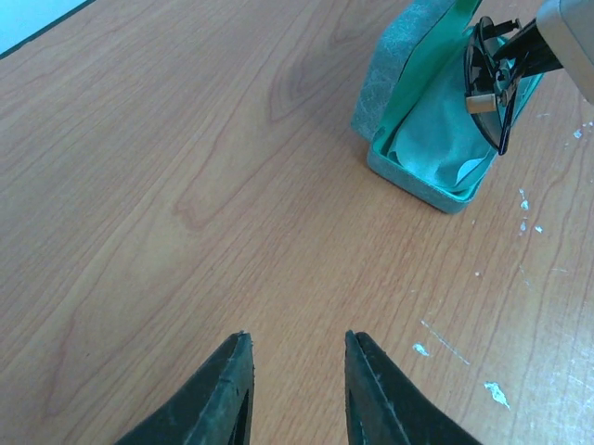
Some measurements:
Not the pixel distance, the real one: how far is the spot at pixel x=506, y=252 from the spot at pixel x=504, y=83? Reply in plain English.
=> Straight-line distance, the spot at pixel x=506, y=252 to the spot at pixel x=504, y=83: 9 cm.
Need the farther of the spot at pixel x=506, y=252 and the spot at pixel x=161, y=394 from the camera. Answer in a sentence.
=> Seen from the camera, of the spot at pixel x=506, y=252 and the spot at pixel x=161, y=394 the further one is the spot at pixel x=506, y=252.
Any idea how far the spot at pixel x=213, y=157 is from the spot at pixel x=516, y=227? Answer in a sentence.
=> The segment joining the spot at pixel x=213, y=157 and the spot at pixel x=516, y=227 has a length of 19 cm.
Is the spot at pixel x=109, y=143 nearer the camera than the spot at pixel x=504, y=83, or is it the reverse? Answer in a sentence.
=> Between the spot at pixel x=109, y=143 and the spot at pixel x=504, y=83, the one that comes first in depth is the spot at pixel x=504, y=83.
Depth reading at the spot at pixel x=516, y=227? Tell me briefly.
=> The spot at pixel x=516, y=227 sits 21 cm from the camera.
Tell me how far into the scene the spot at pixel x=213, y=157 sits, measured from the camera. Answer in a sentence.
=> By my estimate, the spot at pixel x=213, y=157 is 23 cm from the camera.
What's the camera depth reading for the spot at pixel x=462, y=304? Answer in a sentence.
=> From the viewpoint of this photo, the spot at pixel x=462, y=304 is 19 cm away.
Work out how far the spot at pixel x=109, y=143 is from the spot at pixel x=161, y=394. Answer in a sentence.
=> A string stretched from the spot at pixel x=109, y=143 to the spot at pixel x=161, y=394 would measure 16 cm.
